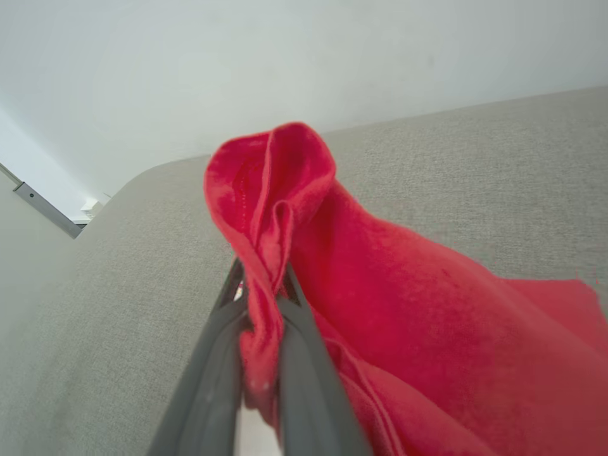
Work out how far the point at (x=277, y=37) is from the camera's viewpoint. 0.487 meters
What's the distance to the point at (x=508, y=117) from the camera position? 0.328 meters
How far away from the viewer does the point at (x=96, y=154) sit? 0.869 meters
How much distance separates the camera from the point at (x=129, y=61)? 0.597 meters
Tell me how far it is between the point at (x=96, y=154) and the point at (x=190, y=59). 0.526 meters
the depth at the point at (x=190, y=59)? 0.555 meters
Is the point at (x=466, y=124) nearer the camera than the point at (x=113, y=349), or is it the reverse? the point at (x=113, y=349)
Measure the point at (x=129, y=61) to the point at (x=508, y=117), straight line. 0.664 meters
